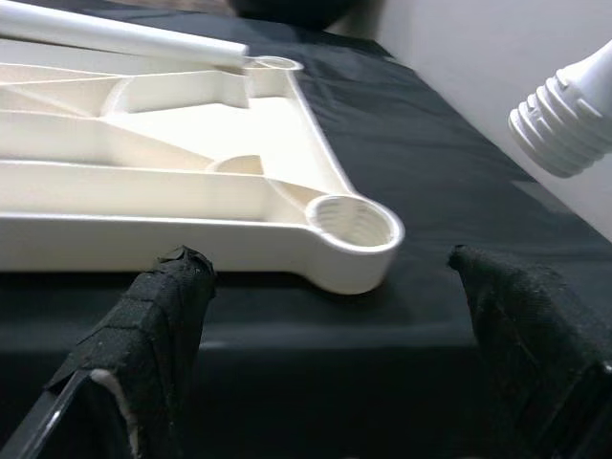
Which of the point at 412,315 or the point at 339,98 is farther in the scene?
the point at 339,98

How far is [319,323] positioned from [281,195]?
8.3cm

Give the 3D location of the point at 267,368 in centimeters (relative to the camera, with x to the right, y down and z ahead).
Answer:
(-2.2, 7.1, 20.1)

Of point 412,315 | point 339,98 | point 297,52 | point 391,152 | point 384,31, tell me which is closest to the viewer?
point 412,315

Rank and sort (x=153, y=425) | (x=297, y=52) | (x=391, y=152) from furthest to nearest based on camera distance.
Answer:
1. (x=297, y=52)
2. (x=391, y=152)
3. (x=153, y=425)

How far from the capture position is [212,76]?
0.432m

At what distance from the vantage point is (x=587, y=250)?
0.337 meters

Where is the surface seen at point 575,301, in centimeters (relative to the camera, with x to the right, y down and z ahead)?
(4.7, 1.3, 7.0)

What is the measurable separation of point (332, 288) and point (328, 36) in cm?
77.1

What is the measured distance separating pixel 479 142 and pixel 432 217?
0.773 ft

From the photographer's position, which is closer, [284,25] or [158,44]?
[158,44]

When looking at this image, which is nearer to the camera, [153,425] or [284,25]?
[153,425]

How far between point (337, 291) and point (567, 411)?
0.165 m

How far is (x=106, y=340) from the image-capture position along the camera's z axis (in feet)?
0.205

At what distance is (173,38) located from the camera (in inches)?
17.00

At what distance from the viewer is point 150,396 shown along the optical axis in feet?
0.218

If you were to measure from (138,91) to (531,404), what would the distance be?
0.402 m

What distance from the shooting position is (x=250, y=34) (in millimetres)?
776

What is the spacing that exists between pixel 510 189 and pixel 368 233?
9.02 inches

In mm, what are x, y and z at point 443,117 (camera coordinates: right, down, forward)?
(191, -160, 565)

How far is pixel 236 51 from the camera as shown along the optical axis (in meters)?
0.449

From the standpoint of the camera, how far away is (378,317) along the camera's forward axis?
0.711 ft

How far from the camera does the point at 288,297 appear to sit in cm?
21.9
